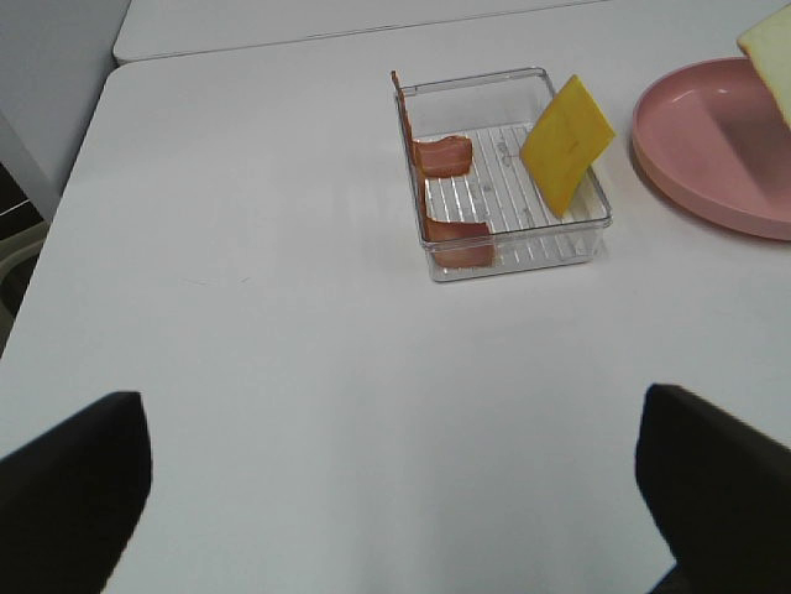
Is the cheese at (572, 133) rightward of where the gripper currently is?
Yes.
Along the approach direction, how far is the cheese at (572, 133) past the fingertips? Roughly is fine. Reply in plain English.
The cheese at (572, 133) is 370 mm ahead.
